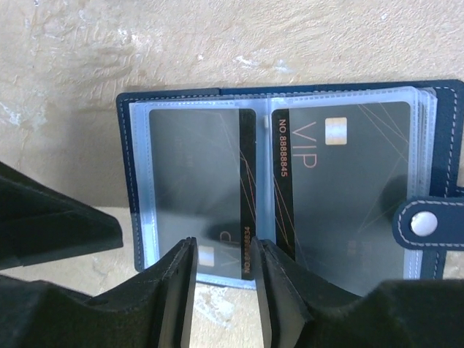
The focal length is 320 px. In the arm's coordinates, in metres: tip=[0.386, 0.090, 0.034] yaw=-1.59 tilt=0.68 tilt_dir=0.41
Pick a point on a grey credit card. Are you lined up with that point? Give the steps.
Grey credit card: pixel (341, 143)
Where the gripper would land if lowered straight down: (233, 225)
Error right in the picture ≈ 0.048 m
Error up in the picture ≈ 0.042 m
Picture right, in the arm's axes = (cos(yaw), sin(yaw)) = (cos(-1.59), sin(-1.59)) = (-0.019, -1.000)
Picture up, in the arm's axes = (-sin(yaw), cos(yaw)) = (1.000, -0.019)
Move = error right * picture right + error up * picture up = 0.048 * (-0.019, -1.000) + 0.042 * (1.000, -0.019) = (0.041, -0.049) m
Target = tip + move = (0.386, 0.090) + (0.041, -0.049) = (0.427, 0.041) m
Distance to move = sqrt(0.041^2 + (-0.049)^2) = 0.064 m
Lined up (within 0.02 m)? 0.064 >= 0.02, so no
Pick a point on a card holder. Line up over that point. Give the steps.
Card holder: pixel (442, 93)
Where the gripper would land if lowered straight down: (233, 225)
Error right in the picture ≈ 0.085 m
Error up in the picture ≈ 0.063 m
Picture right, in the arm's axes = (cos(yaw), sin(yaw)) = (cos(-1.59), sin(-1.59)) = (-0.019, -1.000)
Picture up, in the arm's axes = (-sin(yaw), cos(yaw)) = (1.000, -0.019)
Move = error right * picture right + error up * picture up = 0.085 * (-0.019, -1.000) + 0.063 * (1.000, -0.019) = (0.061, -0.086) m
Target = tip + move = (0.386, 0.090) + (0.061, -0.086) = (0.447, 0.004) m
Distance to move = sqrt(0.061^2 + (-0.086)^2) = 0.105 m
Lined up already (within 0.02 m)? 0.105 >= 0.02, so no
